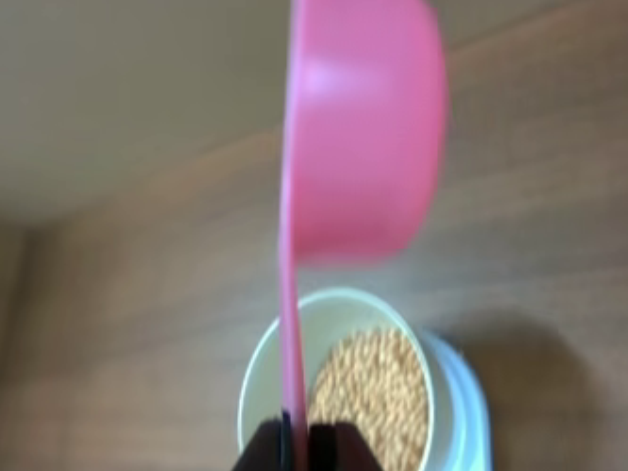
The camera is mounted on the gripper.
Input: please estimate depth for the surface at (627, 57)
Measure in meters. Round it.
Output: Roughly 0.46 m
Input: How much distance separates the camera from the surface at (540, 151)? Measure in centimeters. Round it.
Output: Roughly 48 cm
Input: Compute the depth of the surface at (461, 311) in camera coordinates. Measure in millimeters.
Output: Roughly 488 mm
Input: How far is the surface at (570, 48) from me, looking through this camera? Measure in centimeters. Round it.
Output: Roughly 49 cm
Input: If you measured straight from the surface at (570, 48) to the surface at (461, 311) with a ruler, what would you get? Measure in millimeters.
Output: Roughly 232 mm
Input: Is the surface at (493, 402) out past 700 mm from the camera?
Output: No
